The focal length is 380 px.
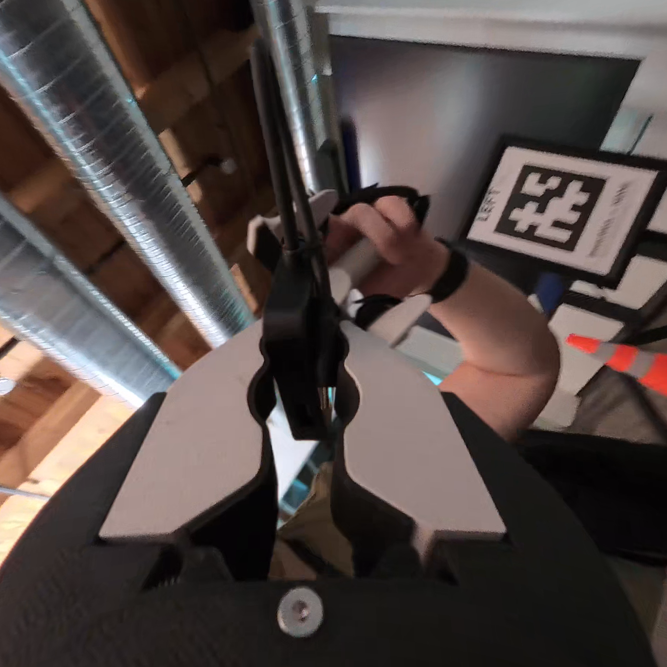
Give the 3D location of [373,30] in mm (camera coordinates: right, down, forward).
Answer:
(243, -1911, 2531)

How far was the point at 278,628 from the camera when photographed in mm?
47

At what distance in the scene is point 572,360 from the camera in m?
3.44

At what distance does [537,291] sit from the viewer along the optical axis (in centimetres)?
180.3

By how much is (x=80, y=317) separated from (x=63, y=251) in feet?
2.16

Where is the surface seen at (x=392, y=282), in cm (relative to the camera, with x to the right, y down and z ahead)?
(4.6, -4.0, 31.9)

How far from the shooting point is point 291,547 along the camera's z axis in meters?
0.44

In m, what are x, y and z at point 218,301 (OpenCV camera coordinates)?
(-0.844, -0.218, 2.747)

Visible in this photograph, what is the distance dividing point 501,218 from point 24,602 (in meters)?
0.92

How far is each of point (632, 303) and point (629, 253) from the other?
2.49 m

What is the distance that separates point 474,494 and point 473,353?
41.3 centimetres

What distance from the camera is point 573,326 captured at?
269.5 cm

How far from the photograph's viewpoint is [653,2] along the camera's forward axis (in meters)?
1.88

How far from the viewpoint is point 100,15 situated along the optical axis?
2.09 m

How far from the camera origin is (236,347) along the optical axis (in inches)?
4.28

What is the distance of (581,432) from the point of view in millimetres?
3302
